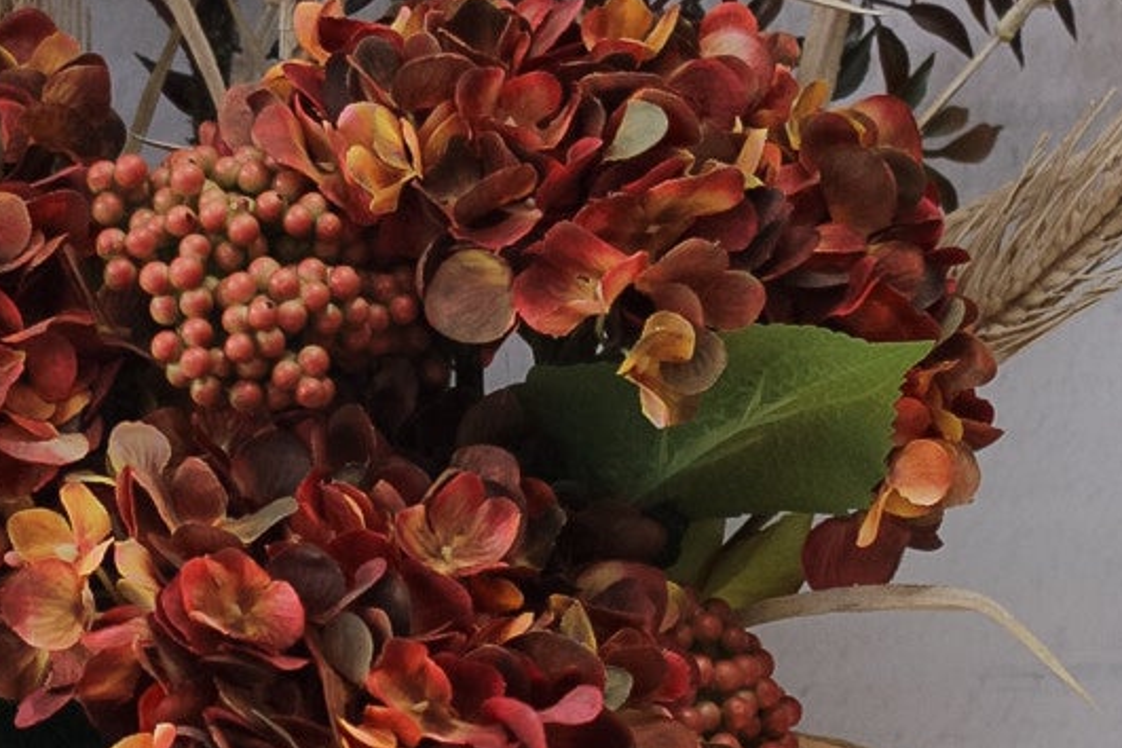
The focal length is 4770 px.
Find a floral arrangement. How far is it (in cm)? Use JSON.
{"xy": [208, 68], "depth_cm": 121.2}
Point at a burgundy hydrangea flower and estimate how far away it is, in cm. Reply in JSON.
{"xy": [544, 231], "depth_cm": 114.4}
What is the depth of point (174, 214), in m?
1.15
